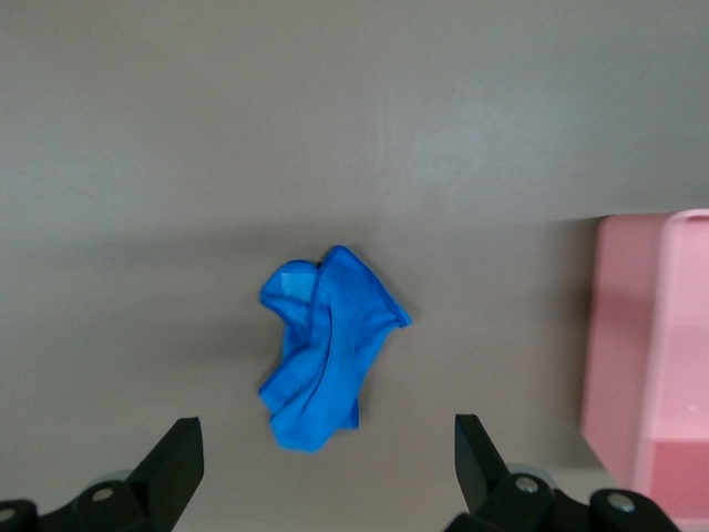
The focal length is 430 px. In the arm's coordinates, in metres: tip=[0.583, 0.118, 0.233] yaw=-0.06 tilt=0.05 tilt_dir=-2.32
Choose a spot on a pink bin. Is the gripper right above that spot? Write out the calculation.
Pink bin: pixel (646, 394)
Spot straight below the gripper: (350, 298)
Gap right in the image ≈ 0.218 m
Gap up in the image ≈ -0.058 m
Image right, in the arm's axes = (cos(yaw), sin(yaw)) = (cos(-0.06), sin(-0.06)) = (0.998, -0.060)
Image up, in the arm's axes = (-sin(yaw), cos(yaw)) = (0.060, 0.998)
Move = gap right * image right + gap up * image up = 0.218 * (0.998, -0.060) + (-0.058) * (0.060, 0.998) = (0.214, -0.071) m
Goal = tip + move = (0.583, 0.118) + (0.214, -0.071) = (0.797, 0.047) m
Distance to move = sqrt(0.214^2 + (-0.071)^2) = 0.225 m
Lined up (within 0.02 m)? 0.225 >= 0.02, so no
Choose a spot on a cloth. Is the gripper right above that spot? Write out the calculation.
Cloth: pixel (336, 309)
Spot straight below the gripper: (350, 298)
Gap right in the image ≈ -0.013 m
Gap up in the image ≈ -0.008 m
Image right, in the arm's axes = (cos(yaw), sin(yaw)) = (cos(-0.06), sin(-0.06)) = (0.998, -0.060)
Image up, in the arm's axes = (-sin(yaw), cos(yaw)) = (0.060, 0.998)
Move = gap right * image right + gap up * image up = -0.013 * (0.998, -0.060) + (-0.008) * (0.060, 0.998) = (-0.013, -0.007) m
Goal = tip + move = (0.583, 0.118) + (-0.013, -0.007) = (0.570, 0.111) m
Distance to move = sqrt((-0.013)^2 + (-0.007)^2) = 0.015 m
Lined up (within 0.02 m)? 0.015 < 0.02, so yes
